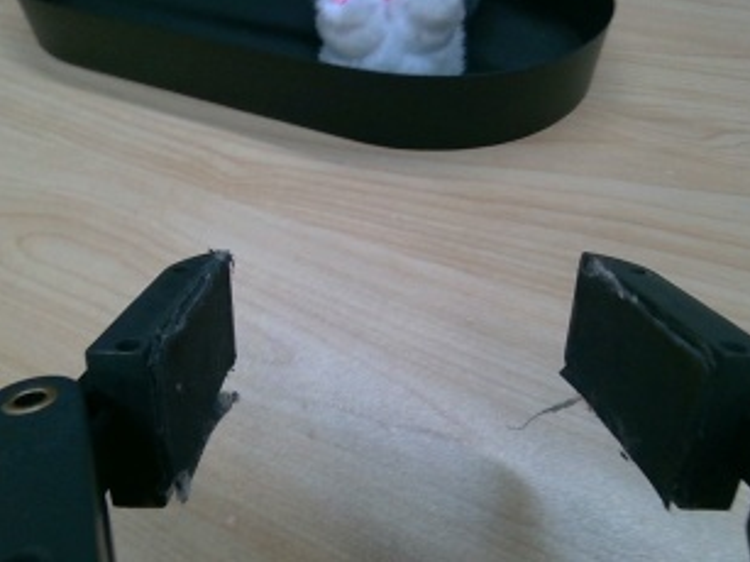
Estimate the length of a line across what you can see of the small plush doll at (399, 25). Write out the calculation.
Actual size ≈ 4.9 cm
Opposite edges: (318, 25), (462, 25)
Size in pixels = 462 - 318 = 144 px
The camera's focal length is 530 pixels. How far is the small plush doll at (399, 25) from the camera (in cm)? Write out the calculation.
Distance from the camera = focal length · actual size / size in pixels = 530 · 4.9 / 144 = 18.0 cm
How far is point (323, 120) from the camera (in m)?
0.203
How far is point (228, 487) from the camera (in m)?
0.117
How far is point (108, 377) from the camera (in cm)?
6.6
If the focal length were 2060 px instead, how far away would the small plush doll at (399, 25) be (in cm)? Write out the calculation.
Distance from the camera = focal length · actual size / size in pixels = 2060 · 4.9 / 144 = 70.1 cm
